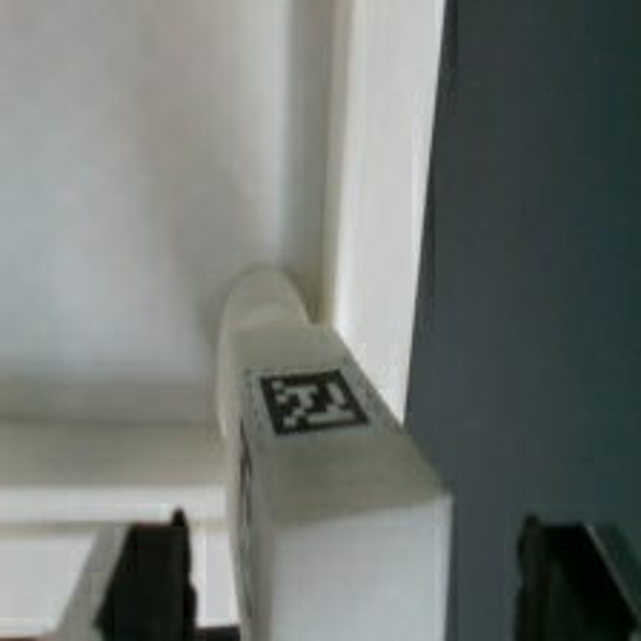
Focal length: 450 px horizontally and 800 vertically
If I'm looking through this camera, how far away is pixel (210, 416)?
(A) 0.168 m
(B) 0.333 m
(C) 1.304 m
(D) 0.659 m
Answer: (A) 0.168 m
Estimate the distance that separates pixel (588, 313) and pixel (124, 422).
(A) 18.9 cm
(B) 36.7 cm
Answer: (A) 18.9 cm
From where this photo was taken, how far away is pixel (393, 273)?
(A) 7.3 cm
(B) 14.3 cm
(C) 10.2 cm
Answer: (B) 14.3 cm
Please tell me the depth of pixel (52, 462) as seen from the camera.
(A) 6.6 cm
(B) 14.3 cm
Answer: (B) 14.3 cm
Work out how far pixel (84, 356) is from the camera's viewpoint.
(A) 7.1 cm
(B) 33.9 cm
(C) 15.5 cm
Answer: (C) 15.5 cm
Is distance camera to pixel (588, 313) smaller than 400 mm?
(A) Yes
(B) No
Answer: (A) Yes
